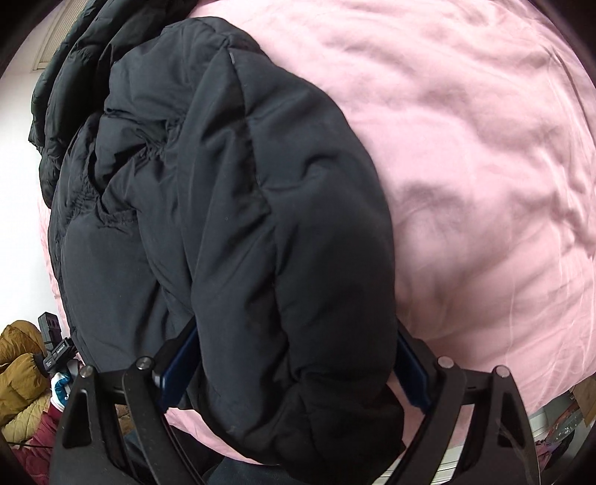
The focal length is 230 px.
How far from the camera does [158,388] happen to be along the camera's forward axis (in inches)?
2.32

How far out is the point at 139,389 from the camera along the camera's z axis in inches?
1.93

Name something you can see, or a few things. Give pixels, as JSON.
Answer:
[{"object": "pink sheet", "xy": [465, 168]}, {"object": "mustard padded garment", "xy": [18, 365]}]

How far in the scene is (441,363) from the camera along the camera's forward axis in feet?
0.205

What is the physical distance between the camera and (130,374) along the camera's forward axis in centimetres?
5.5

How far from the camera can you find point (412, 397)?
66 millimetres

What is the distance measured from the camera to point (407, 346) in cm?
7.7

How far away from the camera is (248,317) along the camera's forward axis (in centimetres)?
7.4

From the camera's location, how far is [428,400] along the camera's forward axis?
0.054 metres
